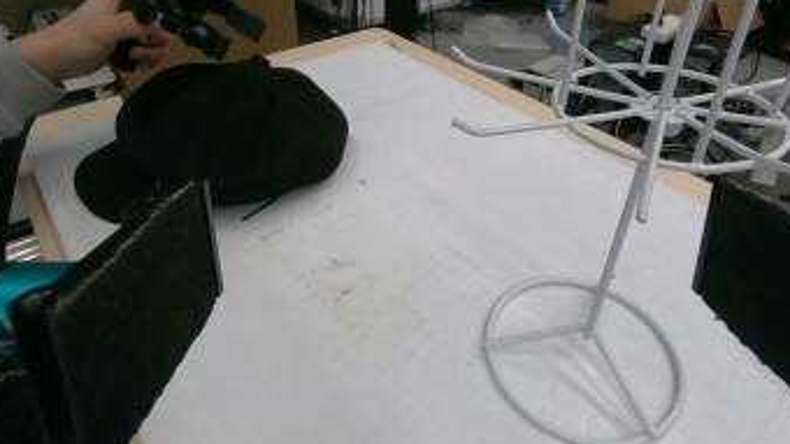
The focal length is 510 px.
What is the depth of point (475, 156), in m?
0.555
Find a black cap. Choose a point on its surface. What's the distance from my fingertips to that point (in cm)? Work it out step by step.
Where the fingertips would meet: at (440, 215), depth ≈ 11.2 cm
Black cap: at (235, 124), depth ≈ 46.3 cm
Forward = object depth − fingertip depth = 46.3 − 11.2 = 35.1 cm
Right of the fingertips ≈ -16.0 cm
Down from the fingertips ≈ -5.7 cm
Straight-line distance = √(forward² + right² + down²) = √(35.1² + (-16.0)² + (-5.7)²) = 39.0 cm
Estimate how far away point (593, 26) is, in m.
2.685
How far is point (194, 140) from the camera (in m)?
0.450
